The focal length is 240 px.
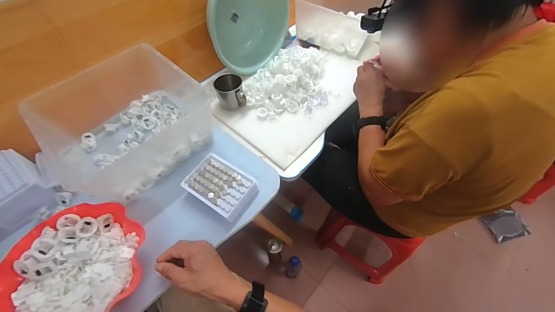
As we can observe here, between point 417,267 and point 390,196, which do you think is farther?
point 417,267

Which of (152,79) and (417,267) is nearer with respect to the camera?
(152,79)

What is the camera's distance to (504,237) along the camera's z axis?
1151 millimetres

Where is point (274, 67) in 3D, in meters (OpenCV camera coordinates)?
(-0.010, -0.273, 0.745)

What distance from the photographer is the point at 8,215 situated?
1.502 feet

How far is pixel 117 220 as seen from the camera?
45.2 centimetres

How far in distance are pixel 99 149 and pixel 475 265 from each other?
5.071 ft

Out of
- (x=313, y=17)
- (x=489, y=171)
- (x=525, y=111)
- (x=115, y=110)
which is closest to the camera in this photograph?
(x=525, y=111)

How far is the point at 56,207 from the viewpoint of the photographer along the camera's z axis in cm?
50.4

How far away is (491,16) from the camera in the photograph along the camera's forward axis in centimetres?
37.1

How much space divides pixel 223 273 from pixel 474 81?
0.499 metres

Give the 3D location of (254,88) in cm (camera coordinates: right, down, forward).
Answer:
(-7.3, -21.1, 75.9)

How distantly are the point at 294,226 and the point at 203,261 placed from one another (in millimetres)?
803

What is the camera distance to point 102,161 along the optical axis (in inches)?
22.45

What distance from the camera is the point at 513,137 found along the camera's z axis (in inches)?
13.95

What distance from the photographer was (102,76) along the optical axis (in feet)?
2.006

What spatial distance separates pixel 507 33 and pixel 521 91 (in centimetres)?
9.6

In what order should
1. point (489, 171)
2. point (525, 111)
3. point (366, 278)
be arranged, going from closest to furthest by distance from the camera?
point (525, 111) → point (489, 171) → point (366, 278)

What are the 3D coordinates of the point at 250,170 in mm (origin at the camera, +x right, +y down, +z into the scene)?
(-61, 34, 551)

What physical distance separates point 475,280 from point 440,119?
3.744ft

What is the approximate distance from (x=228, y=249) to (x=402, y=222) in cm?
74.0

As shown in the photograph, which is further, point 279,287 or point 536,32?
point 279,287

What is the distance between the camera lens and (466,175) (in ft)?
1.324
